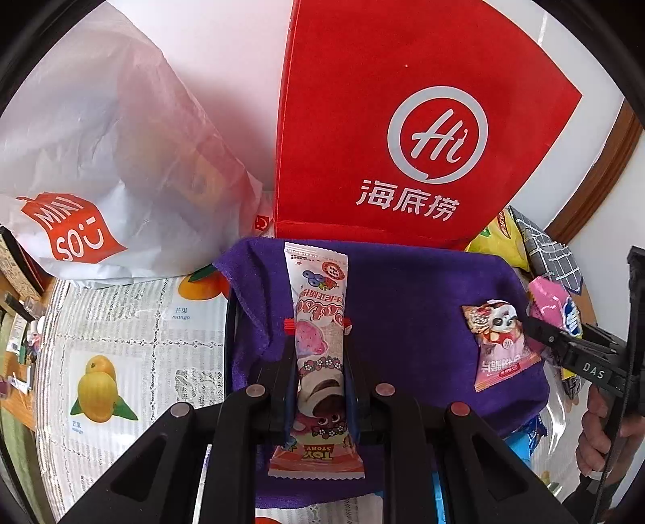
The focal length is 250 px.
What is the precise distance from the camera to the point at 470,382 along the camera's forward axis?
206 millimetres

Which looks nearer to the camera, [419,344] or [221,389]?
[221,389]

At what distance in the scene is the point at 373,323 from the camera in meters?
0.23

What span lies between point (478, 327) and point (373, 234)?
0.15 meters

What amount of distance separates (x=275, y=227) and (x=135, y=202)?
0.412 feet

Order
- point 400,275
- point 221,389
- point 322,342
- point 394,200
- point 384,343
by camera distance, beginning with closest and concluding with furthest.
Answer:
1. point 322,342
2. point 221,389
3. point 394,200
4. point 384,343
5. point 400,275

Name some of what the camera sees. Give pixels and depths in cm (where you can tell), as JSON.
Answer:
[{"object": "white plastic bag", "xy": [113, 153]}, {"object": "long pink snack bar", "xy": [319, 335], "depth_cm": 10.2}, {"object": "red paper bag", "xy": [403, 121], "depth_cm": 13.3}, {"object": "fruit-print tablecloth", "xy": [133, 347], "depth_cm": 17.3}, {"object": "purple towel", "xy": [411, 306], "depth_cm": 24.2}]

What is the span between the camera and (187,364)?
0.585 feet

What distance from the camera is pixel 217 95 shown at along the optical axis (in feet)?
0.61

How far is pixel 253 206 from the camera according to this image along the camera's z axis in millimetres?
246

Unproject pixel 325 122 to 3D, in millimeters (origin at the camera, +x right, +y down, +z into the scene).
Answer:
(5, -100, 134)

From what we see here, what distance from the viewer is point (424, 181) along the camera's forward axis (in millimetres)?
178

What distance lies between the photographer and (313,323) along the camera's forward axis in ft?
0.35

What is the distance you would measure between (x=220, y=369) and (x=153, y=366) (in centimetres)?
6.3

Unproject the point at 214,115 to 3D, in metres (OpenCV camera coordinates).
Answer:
(-0.111, -0.177, 0.205)

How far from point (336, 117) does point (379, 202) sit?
0.09 m

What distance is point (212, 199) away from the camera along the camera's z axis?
0.568 ft

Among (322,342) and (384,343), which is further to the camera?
(384,343)
